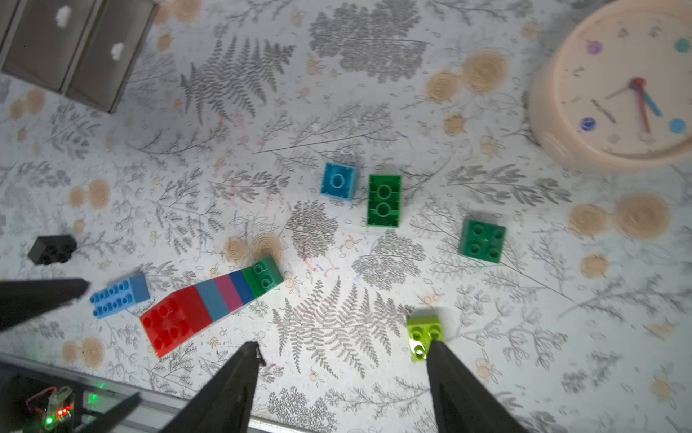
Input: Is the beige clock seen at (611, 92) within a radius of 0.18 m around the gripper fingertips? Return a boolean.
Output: false
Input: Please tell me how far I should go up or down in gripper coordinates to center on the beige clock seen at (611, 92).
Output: 0.084 m up
